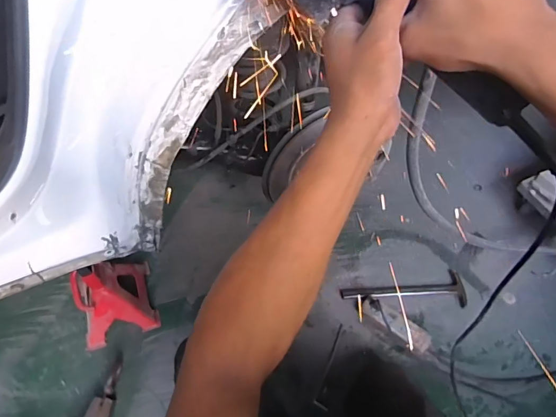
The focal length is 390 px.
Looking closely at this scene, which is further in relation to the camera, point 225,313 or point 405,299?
point 405,299

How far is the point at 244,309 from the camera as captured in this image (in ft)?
1.021

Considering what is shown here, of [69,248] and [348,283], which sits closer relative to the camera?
[69,248]

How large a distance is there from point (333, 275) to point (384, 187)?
32.3 centimetres

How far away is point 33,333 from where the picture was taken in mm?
981

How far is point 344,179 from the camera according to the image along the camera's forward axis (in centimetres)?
32.7

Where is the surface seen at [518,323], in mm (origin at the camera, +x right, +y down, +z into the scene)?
(612, 297, 1048)

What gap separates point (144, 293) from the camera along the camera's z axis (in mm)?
1003

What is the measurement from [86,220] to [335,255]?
0.698 m

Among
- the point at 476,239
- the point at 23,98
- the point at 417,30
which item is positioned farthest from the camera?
the point at 476,239

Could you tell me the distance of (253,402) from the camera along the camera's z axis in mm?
307

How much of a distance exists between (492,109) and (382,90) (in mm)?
118

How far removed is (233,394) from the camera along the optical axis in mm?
295

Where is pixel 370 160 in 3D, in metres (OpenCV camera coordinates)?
(0.077, -0.040, 0.339)

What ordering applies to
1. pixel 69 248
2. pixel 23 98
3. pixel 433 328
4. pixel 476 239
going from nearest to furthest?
1. pixel 23 98
2. pixel 69 248
3. pixel 476 239
4. pixel 433 328

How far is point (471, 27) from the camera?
282mm

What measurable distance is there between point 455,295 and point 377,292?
0.206 metres

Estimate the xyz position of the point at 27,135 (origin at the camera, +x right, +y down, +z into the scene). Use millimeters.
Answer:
(-355, -103, 536)

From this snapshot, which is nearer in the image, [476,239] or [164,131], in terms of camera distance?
[164,131]

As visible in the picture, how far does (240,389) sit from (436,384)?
0.806 metres

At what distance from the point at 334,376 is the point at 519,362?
0.444 meters

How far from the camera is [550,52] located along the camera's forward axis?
264 mm

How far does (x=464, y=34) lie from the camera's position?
0.938 feet
